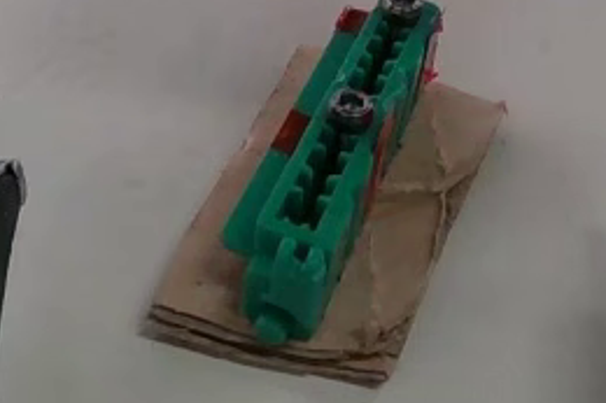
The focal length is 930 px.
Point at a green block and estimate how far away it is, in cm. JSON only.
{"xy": [294, 224], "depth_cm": 9.4}
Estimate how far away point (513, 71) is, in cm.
13.3
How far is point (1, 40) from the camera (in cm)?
13.4
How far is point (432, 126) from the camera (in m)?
0.122
